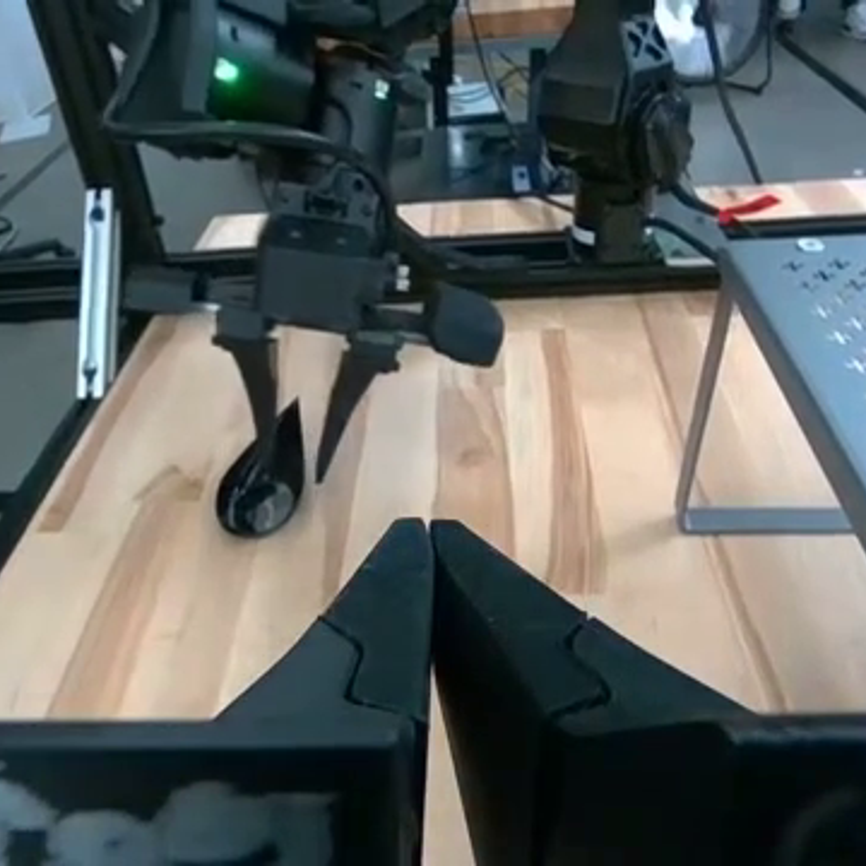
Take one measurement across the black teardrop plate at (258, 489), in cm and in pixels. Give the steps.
Physical size: about 6.1 cm
Edge pixels: (224, 527), (304, 447)
Size in pixels = sqrt((304 - 224)^2 + (527 - 447)^2) = 113 px
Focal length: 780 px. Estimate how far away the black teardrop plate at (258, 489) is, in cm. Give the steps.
Depth = focal length * physical size / size in pixels = 780 * 6.1 / 113 = 42.1 cm
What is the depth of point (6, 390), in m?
2.174
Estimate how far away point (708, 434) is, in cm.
44.4
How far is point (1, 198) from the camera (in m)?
3.127
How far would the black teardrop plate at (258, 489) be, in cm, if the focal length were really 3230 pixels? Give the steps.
Depth = focal length * physical size / size in pixels = 3230 * 6.1 / 113 = 174.4 cm
